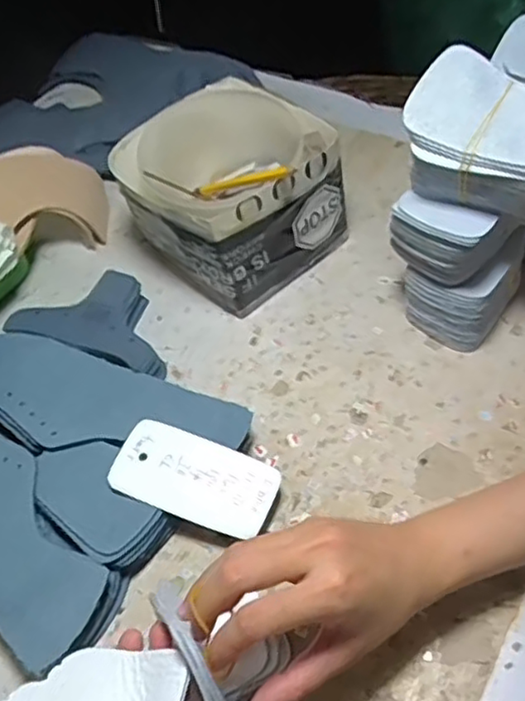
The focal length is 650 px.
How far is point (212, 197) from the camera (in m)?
0.49
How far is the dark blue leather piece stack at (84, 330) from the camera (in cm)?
52.7
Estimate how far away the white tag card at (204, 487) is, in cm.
42.6
